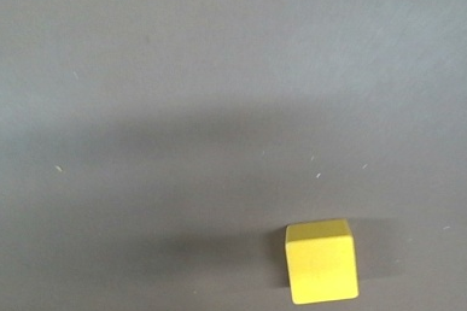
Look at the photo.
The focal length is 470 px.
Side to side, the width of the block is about five centimetres.
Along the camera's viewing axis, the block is thirty-six centimetres out.
